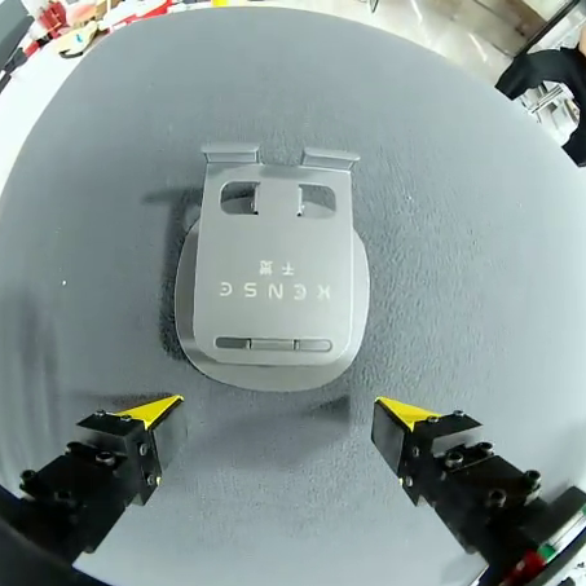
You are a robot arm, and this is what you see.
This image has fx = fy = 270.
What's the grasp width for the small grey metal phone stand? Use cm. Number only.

8.3

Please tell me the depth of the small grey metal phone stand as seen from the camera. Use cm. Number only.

9.8

